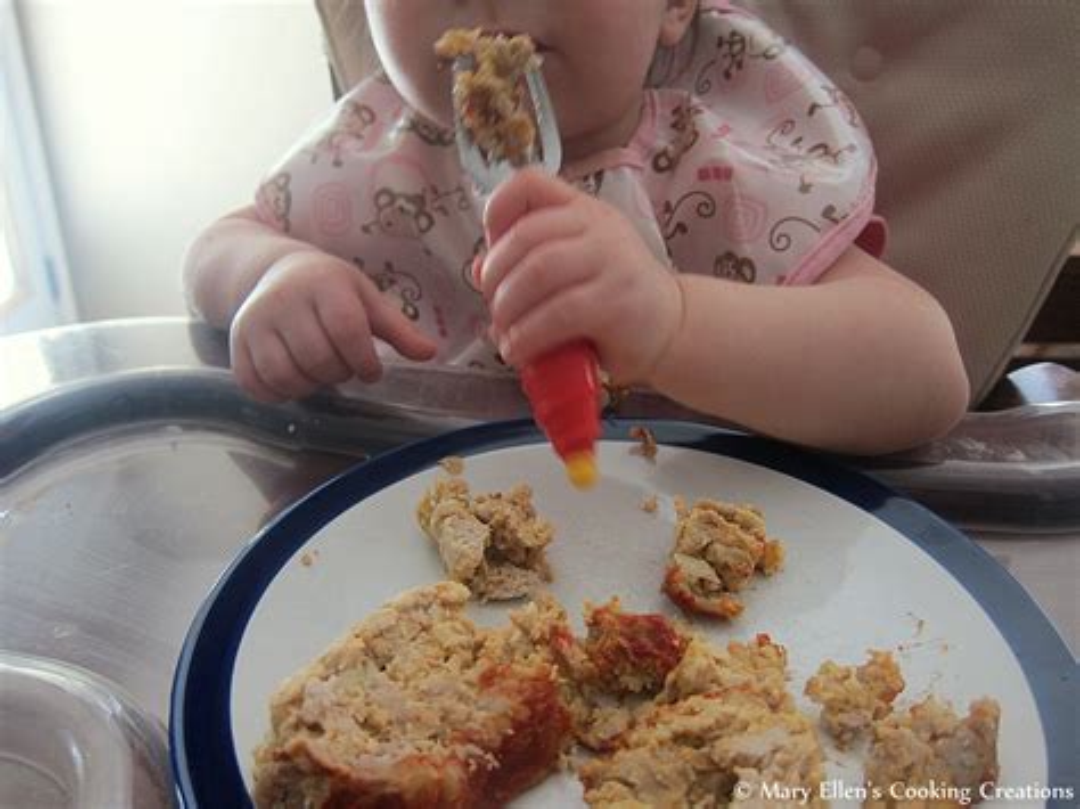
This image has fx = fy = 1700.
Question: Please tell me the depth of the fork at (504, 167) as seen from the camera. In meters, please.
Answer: Somewhere near 0.410 meters.

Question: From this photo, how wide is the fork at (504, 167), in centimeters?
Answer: Maybe 2.8 centimeters.

